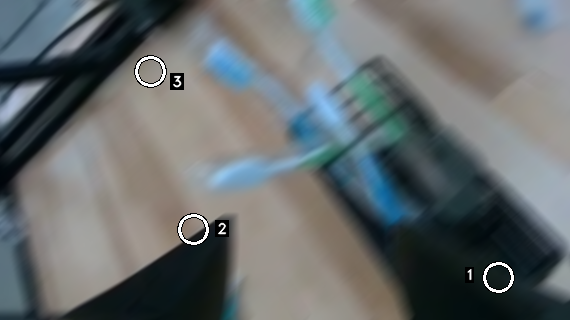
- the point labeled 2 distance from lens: 0.405 meters
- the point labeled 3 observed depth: 0.514 meters
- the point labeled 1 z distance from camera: 0.072 meters
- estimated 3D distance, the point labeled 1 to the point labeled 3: 0.509 meters
